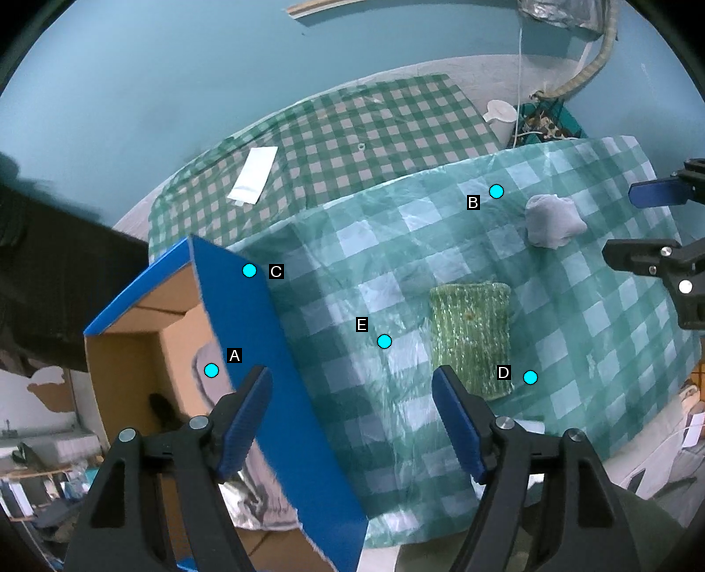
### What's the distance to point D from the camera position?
Point D sits about 0.210m away.

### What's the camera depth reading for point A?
It's 0.249m away.

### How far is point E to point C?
Estimated: 0.145m.

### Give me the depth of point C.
Roughly 0.248m from the viewpoint.

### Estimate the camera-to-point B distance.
0.248m, roughly.

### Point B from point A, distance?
0.358m or so.

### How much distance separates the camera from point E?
About 0.246m from the camera.

